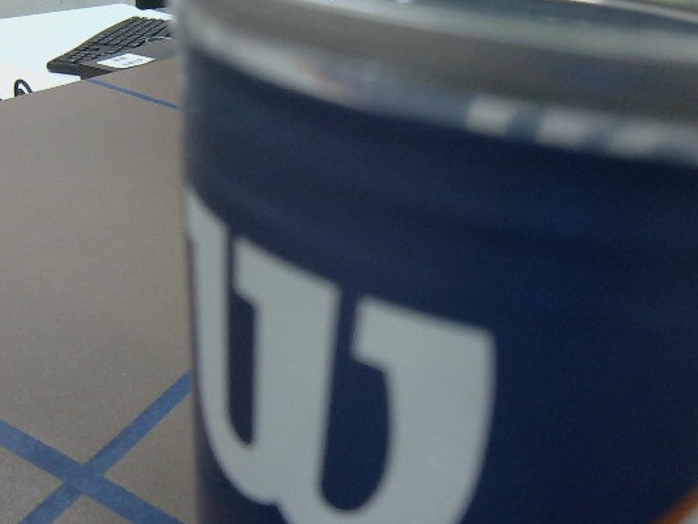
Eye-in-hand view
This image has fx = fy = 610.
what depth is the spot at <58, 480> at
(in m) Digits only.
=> 0.245
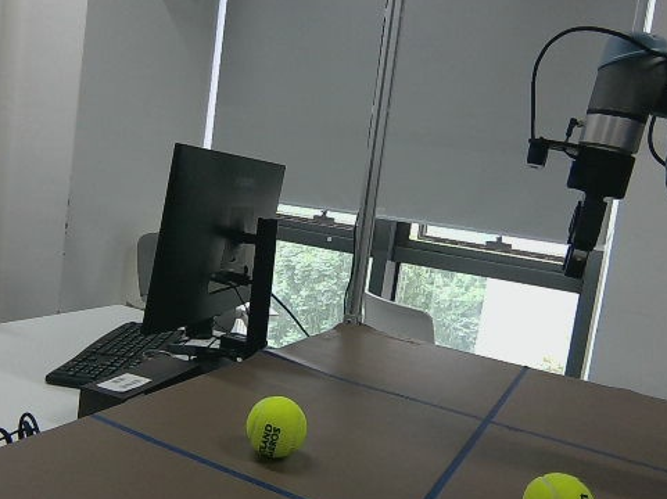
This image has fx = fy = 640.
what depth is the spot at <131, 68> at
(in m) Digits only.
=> 2.485
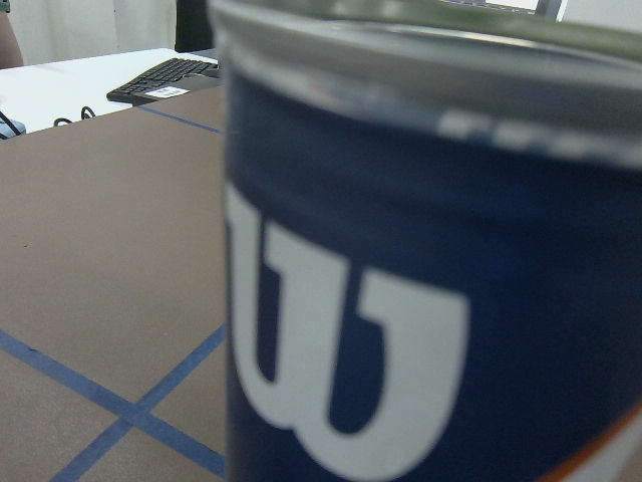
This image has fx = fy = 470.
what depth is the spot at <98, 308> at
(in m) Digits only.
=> 0.316
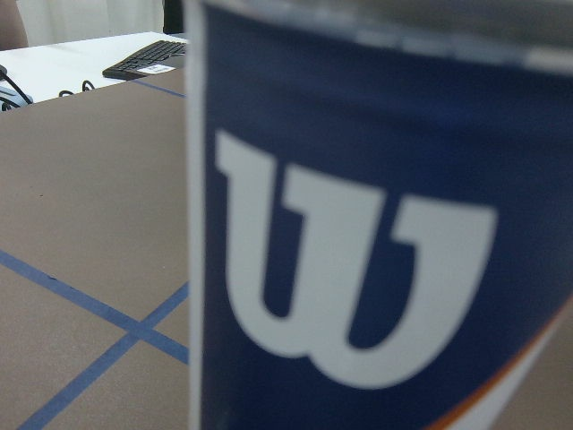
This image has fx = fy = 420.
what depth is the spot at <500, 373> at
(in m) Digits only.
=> 0.095
